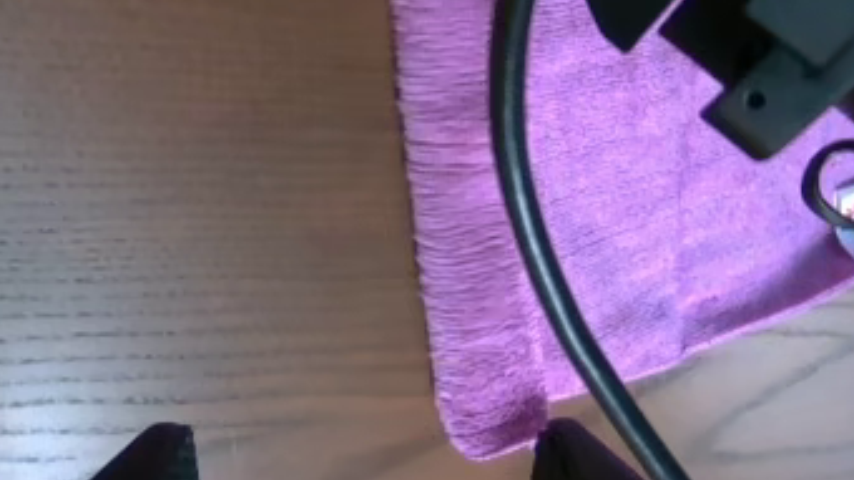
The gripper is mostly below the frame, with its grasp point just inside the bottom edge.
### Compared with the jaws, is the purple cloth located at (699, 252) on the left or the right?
From what I can see, right.

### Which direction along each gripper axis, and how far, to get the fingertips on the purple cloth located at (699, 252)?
You'd move 5.5 inches right, 3.9 inches down and 8.1 inches forward.

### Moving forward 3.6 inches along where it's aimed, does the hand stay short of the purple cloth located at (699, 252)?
yes

